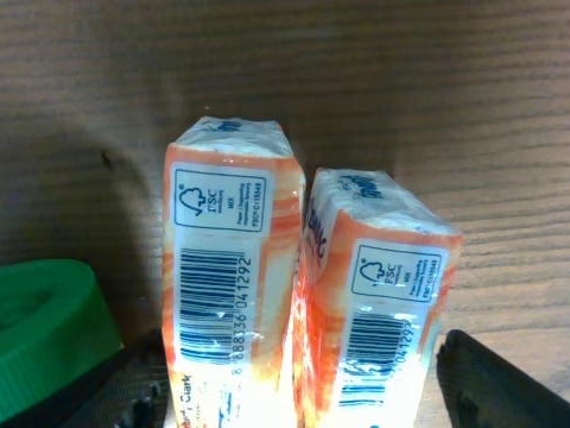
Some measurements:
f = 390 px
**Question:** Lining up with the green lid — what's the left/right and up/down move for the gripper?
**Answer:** I'd say 6.6 centimetres left and 0.8 centimetres up.

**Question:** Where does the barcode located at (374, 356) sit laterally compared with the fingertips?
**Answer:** Roughly 1.6 centimetres right for the barcode located at (374, 356).

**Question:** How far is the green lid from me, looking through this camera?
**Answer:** About 9.0 centimetres.

